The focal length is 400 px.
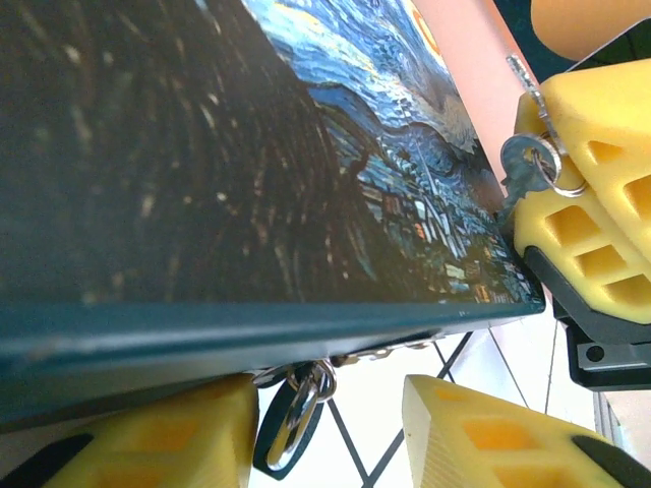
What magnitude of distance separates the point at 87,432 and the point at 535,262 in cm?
10.8

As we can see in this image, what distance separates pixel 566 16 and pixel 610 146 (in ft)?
1.96

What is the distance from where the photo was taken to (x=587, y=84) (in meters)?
0.09

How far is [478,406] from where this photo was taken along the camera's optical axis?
0.242 feet

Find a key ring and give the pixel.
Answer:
(557, 175)

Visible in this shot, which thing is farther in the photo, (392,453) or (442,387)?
(392,453)

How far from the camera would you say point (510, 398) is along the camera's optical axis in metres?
0.28

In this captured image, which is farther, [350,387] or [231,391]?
[350,387]

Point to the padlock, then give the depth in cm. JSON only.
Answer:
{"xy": [303, 399], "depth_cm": 9.6}

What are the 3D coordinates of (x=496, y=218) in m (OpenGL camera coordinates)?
(0.047, 0.008, -0.110)

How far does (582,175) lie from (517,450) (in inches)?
2.40

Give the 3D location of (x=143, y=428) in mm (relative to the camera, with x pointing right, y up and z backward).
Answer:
(-31, -31, -68)

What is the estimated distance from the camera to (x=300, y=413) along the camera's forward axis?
0.316 feet

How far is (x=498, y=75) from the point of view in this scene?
585 mm

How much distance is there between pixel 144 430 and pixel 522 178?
9.4 centimetres

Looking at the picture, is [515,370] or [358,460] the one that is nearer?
[358,460]

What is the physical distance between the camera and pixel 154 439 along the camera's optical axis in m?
0.07

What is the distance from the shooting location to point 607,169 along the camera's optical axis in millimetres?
84

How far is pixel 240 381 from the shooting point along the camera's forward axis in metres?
0.08
